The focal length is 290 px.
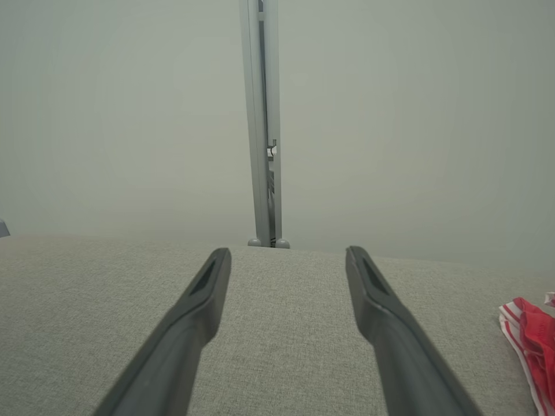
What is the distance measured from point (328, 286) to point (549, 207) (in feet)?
1.90

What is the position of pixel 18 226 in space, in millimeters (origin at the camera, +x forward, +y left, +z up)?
(999, 918, -66)

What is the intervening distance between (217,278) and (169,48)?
72.5cm

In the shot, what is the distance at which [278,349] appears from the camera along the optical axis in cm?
25.2

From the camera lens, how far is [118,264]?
416 millimetres

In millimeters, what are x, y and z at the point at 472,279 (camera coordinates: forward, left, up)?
(370, -263, -96)

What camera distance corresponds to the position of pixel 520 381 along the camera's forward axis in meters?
0.21

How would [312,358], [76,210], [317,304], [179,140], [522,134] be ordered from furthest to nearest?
[76,210] > [179,140] > [522,134] > [317,304] > [312,358]

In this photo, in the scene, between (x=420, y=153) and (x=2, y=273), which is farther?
(x=420, y=153)

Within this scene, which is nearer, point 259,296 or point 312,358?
point 312,358

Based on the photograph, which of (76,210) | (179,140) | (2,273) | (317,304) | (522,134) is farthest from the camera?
(76,210)

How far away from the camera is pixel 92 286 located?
355 mm

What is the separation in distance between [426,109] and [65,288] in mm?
690

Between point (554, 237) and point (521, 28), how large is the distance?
43.6cm

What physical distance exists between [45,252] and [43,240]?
8.9 cm

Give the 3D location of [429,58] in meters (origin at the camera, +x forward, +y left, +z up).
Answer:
(0.562, -0.295, 0.290)

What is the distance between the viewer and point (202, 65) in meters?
0.66

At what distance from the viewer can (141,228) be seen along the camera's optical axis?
86.5cm

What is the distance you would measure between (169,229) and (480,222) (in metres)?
0.81

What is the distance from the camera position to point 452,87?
1.857 ft

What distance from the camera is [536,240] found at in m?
0.61

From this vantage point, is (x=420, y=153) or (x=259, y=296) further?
(x=420, y=153)

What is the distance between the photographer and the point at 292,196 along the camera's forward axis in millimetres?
731
